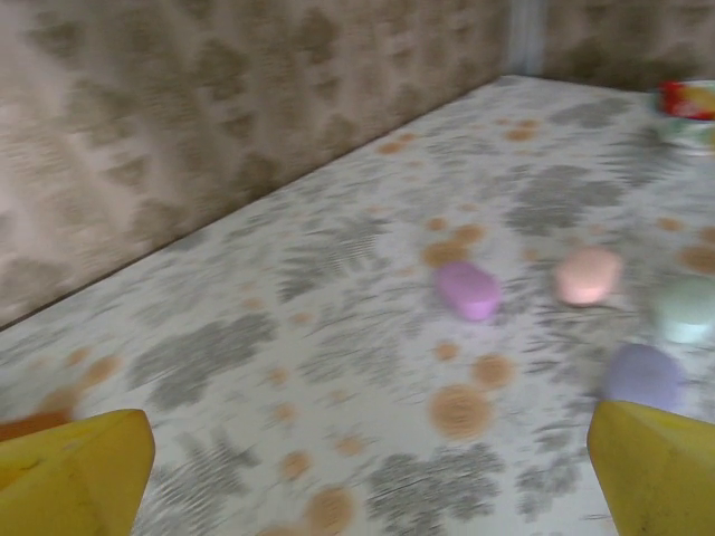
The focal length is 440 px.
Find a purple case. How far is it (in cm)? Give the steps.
Pixel: (467, 289)
Edges: (438, 270), (496, 309)
Size in pixels = sqrt((496 - 438)^2 + (309 - 270)^2) = 70 px
Actual size: about 5.7 cm
Distance from the camera = focal length * actual size / size in pixels = 440 * 5.7 / 70 = 35.8 cm
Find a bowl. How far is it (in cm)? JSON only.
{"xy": [690, 136], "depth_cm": 47.0}
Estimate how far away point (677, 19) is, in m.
0.623
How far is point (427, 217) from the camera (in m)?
0.487
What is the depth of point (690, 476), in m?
0.065
